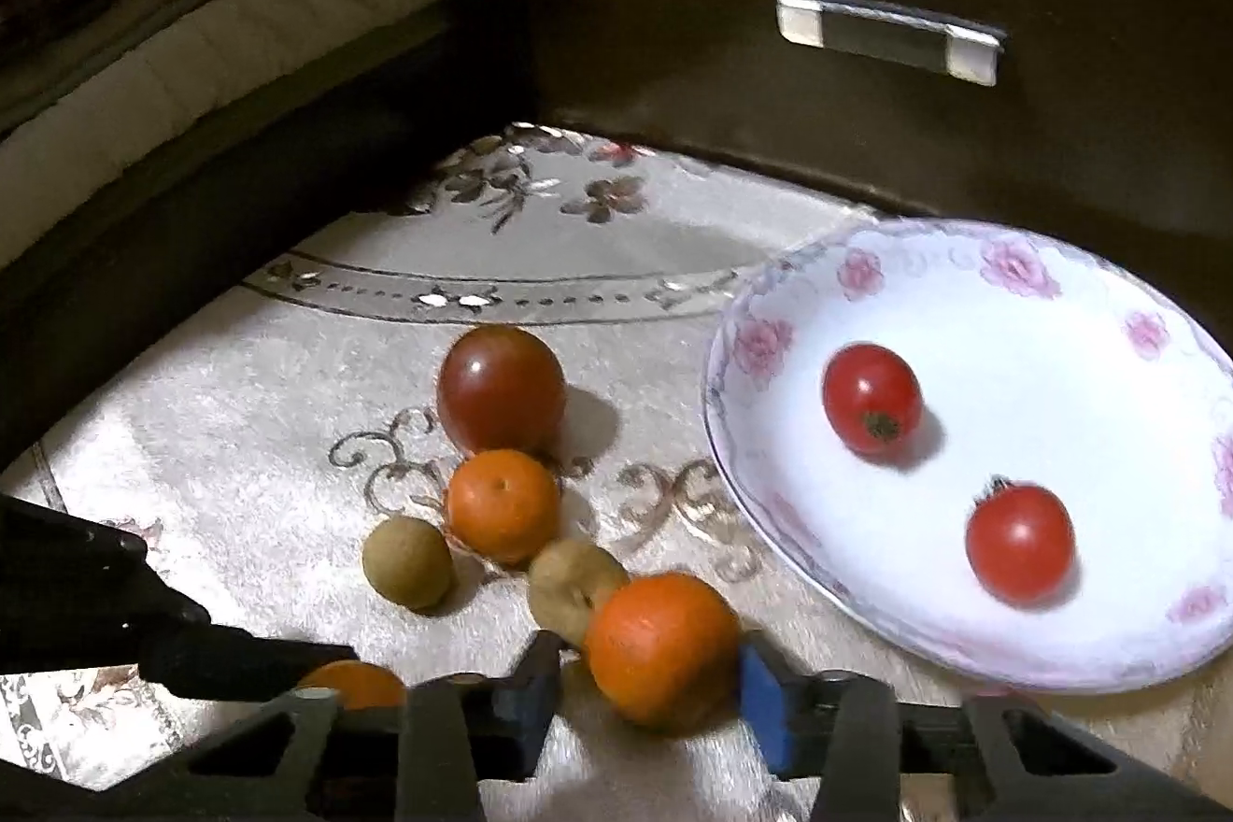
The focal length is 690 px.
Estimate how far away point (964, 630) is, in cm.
15.0
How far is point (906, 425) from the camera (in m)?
0.179
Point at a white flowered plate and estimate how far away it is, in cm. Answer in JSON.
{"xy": [1055, 368], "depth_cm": 20.5}
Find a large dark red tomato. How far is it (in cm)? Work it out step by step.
Position in the image: (500, 385)
Edge pixels: (437, 389), (565, 387)
Size in pixels = sqrt((565 - 437)^2 + (389 - 387)^2) = 128 px
Real size ≈ 3.8 cm
Depth = focal length * real size / size in pixels = 690 * 3.8 / 128 = 20.5 cm
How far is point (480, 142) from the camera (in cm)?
37.2
